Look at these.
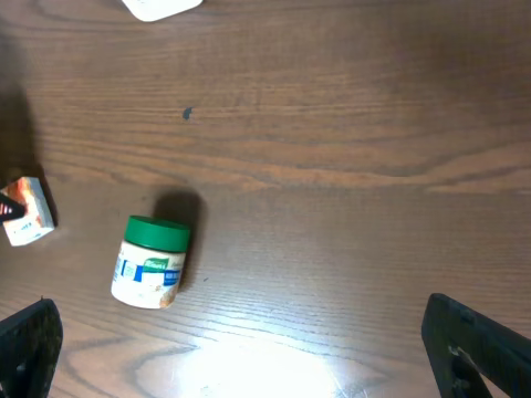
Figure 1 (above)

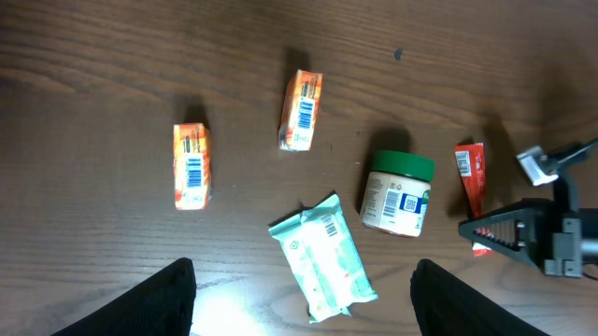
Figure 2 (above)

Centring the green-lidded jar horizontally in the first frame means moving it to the right.
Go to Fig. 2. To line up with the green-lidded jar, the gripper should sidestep right.
